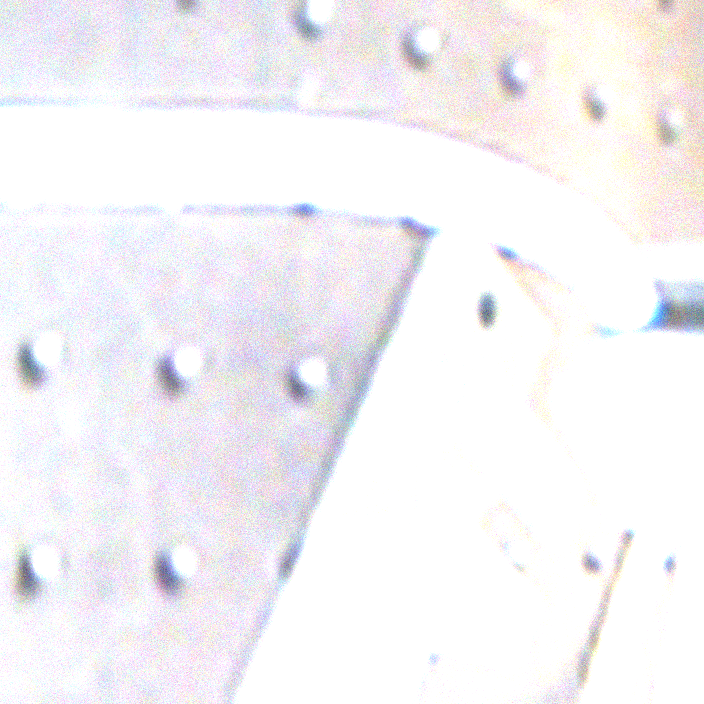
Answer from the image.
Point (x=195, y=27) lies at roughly 0.197 metres from the camera.
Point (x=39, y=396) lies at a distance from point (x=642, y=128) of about 0.149 metres.
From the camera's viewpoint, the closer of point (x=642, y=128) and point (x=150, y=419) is point (x=150, y=419).
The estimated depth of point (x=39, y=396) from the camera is 0.179 metres.
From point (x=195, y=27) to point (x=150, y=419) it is 0.051 metres.
